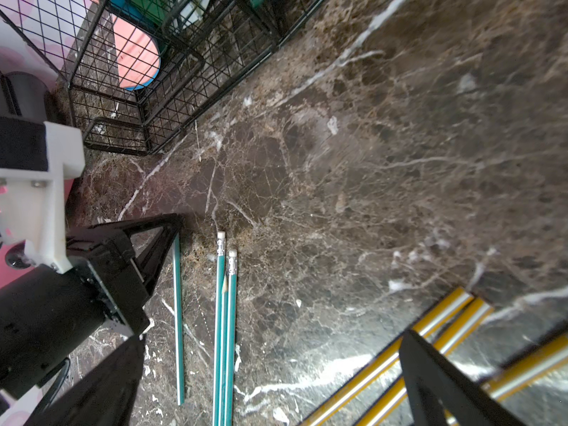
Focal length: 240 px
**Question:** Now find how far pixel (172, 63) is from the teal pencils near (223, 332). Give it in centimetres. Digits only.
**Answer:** 25.5

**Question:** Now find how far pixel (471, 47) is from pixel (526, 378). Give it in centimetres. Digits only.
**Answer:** 15.0

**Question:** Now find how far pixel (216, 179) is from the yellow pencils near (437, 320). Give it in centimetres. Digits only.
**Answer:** 18.5

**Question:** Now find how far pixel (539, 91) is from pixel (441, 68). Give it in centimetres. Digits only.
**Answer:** 4.0

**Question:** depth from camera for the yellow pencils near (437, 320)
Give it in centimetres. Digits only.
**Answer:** 14.0

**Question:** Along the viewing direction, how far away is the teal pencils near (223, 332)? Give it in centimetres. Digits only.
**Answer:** 21.0

